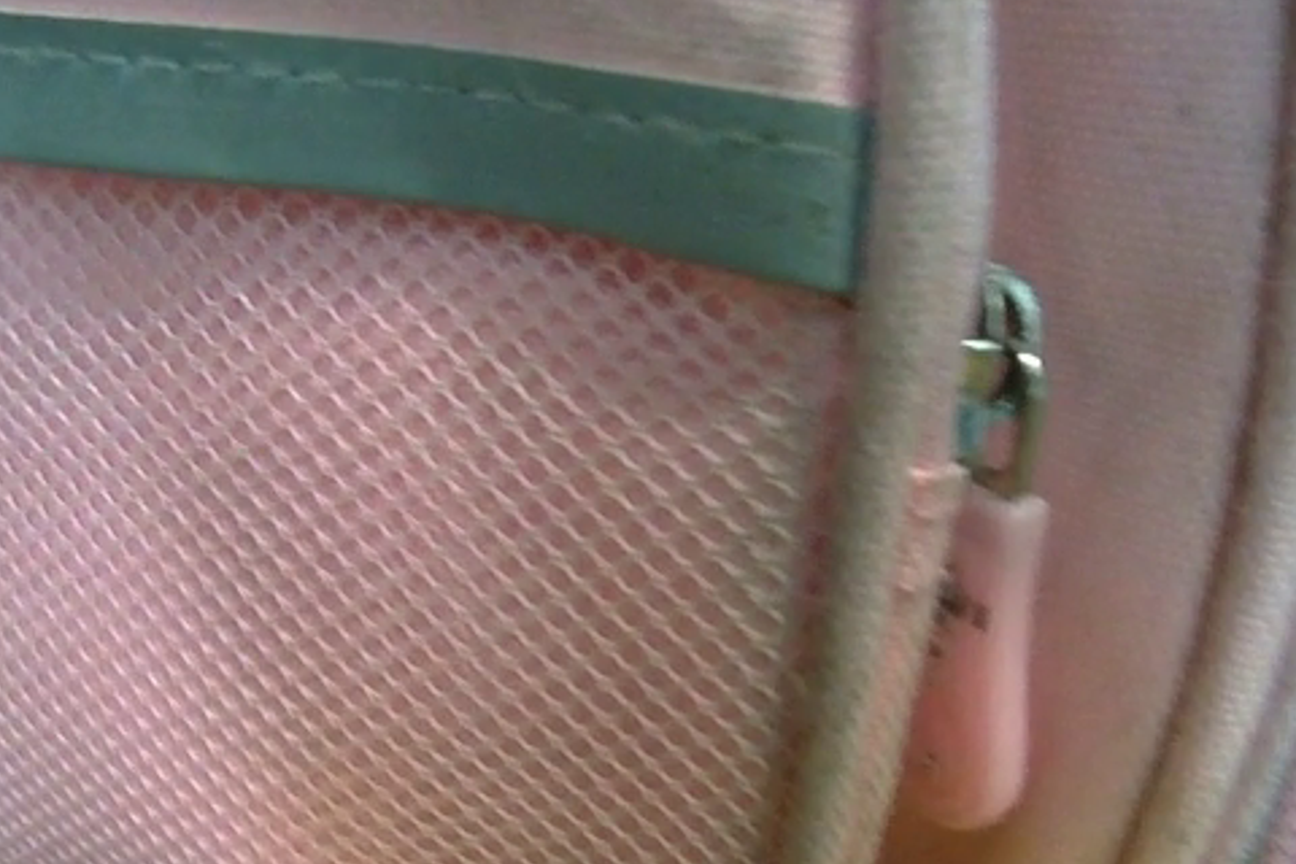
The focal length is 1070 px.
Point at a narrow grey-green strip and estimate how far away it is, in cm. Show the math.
Position in the image: (708, 174)
Edges: (301, 184), (324, 38)
Span in the image = √((324 - 301)² + (184 - 38)²) = 148 px
Actual span ≈ 1.0 cm
Depth = focal length × actual span / span in the image = 1070 × 1.0 / 148 = 7.2 cm
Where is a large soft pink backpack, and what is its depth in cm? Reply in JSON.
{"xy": [414, 417], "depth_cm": 8.2}
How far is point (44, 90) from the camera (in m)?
0.083
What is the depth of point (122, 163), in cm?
8.2
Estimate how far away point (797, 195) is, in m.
0.070
